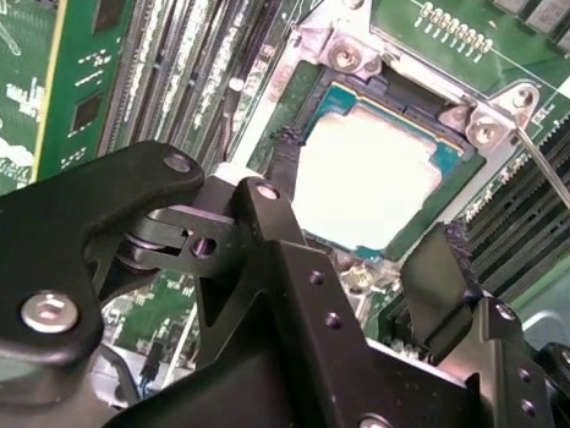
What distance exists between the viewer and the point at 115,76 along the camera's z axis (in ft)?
0.46

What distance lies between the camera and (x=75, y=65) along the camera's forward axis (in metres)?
0.12

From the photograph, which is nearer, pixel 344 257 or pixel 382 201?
pixel 382 201

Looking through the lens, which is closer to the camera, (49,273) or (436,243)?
(49,273)

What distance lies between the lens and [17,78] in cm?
15.3

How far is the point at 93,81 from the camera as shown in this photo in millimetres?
132

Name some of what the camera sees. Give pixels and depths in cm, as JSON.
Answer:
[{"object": "square silvery cpu", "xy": [381, 173], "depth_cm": 14.5}]

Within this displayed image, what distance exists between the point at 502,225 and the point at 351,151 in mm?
62

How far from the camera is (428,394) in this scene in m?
0.08

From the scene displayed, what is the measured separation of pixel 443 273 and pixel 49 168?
0.11 metres

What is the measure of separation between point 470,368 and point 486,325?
0.038 feet

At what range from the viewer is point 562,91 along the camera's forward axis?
13.3 centimetres

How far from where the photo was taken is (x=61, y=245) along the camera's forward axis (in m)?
0.07

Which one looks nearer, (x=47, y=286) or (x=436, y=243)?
(x=47, y=286)

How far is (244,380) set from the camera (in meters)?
0.07

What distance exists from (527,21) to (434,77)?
0.03 meters

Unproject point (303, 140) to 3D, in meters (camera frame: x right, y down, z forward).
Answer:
(0.006, -0.022, 0.145)

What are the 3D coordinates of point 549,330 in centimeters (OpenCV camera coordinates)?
(9.9, 4.4, 17.2)
